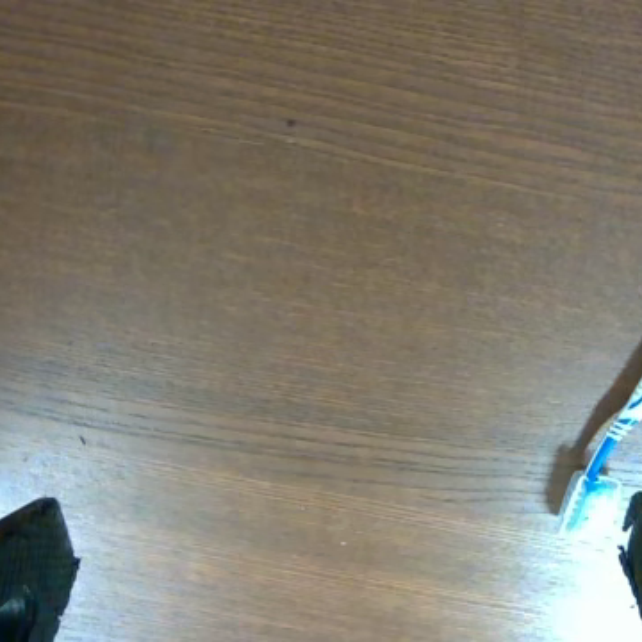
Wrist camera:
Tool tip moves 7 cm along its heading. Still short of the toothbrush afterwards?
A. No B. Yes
B
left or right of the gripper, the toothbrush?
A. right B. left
A
